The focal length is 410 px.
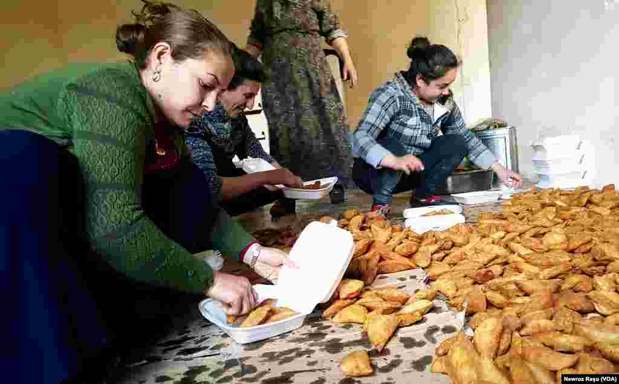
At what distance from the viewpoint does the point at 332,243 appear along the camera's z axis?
0.98 m

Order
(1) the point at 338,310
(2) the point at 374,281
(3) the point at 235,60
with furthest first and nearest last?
(3) the point at 235,60 → (2) the point at 374,281 → (1) the point at 338,310

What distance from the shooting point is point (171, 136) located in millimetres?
951

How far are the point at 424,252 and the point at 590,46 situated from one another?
1481 mm

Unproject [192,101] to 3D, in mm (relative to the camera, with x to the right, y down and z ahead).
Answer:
(-232, -181, 806)

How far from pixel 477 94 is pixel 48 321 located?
3.37 m

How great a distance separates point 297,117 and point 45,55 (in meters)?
3.25

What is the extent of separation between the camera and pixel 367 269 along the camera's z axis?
46.1 inches

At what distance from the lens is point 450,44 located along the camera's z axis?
3.36 metres

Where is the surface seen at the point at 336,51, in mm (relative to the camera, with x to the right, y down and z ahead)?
(187, -975, 2814)

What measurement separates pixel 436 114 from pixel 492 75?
51.9 inches

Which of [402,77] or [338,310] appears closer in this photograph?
[338,310]

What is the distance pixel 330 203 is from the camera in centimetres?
281

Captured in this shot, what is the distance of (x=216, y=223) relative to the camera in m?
1.14

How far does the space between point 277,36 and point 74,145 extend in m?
2.20

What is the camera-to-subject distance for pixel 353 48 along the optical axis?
3.93 m

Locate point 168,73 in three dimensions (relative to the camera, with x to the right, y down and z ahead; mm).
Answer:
(-273, -230, 789)

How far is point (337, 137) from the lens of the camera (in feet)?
9.43

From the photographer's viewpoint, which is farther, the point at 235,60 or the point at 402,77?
the point at 402,77

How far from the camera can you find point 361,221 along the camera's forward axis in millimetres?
1749

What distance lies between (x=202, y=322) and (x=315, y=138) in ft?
6.40

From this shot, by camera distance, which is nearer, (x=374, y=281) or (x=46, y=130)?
(x=46, y=130)

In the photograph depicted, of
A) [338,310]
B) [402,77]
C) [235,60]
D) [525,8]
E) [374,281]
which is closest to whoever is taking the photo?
[338,310]
